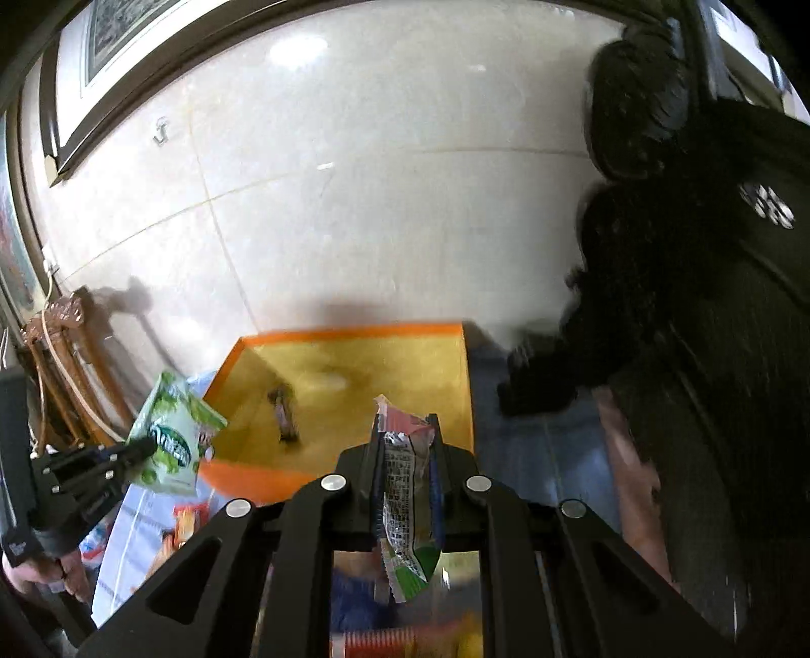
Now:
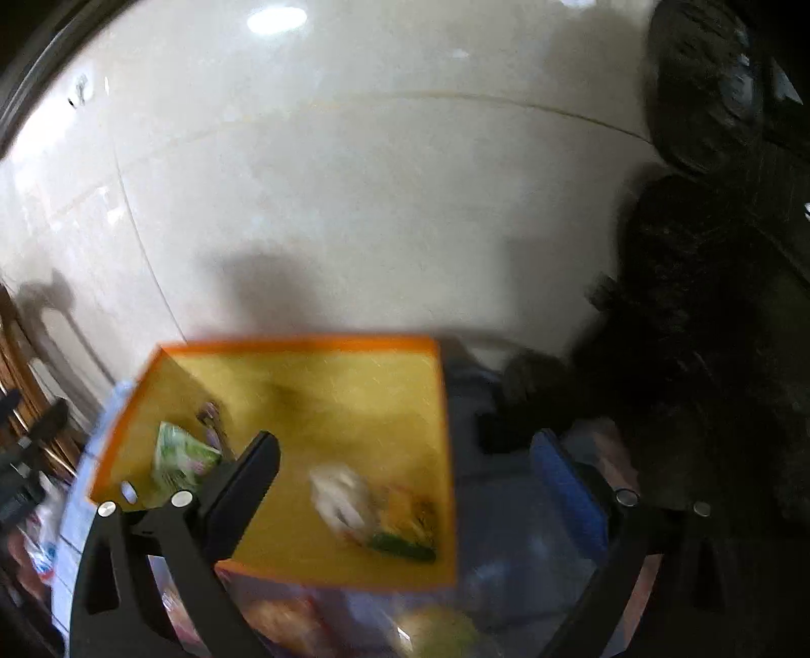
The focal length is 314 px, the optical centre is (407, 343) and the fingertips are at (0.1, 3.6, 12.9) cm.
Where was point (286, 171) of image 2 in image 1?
[348, 204]
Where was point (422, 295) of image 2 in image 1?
[450, 293]
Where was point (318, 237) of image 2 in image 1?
[373, 253]
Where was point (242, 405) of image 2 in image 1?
[308, 385]
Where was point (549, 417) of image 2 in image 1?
[552, 381]
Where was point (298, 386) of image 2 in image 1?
[356, 367]
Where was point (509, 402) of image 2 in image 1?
[516, 368]
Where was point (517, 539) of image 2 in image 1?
[534, 482]
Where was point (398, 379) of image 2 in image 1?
[434, 356]
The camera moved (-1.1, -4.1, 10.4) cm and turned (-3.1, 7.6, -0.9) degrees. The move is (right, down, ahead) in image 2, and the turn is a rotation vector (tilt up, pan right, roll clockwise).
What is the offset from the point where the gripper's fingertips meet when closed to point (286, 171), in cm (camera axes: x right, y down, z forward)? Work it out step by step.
Same point in image 1: (348, 204)
Lens distortion: too large to triangulate
Depth ≈ 21.7 cm
Right of the camera ≈ -10.0 cm
Down from the camera ≈ -14.2 cm
Offset = (right, down, depth) - fingertips = (-10.0, -14.2, 21.7) - (0.1, 3.6, 12.9) = (-10.1, -17.8, 8.8) cm
Between the fingers? no
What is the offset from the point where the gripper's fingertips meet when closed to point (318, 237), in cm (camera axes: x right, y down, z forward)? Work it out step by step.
Same point in image 1: (373, 253)
Lens distortion: too large to triangulate
Depth ≈ 25.9 cm
Right of the camera ≈ -7.9 cm
Down from the camera ≈ -9.4 cm
Offset = (right, down, depth) - fingertips = (-7.9, -9.4, 25.9) - (0.1, 3.6, 12.9) = (-8.0, -13.0, 13.0) cm
Between the fingers? no
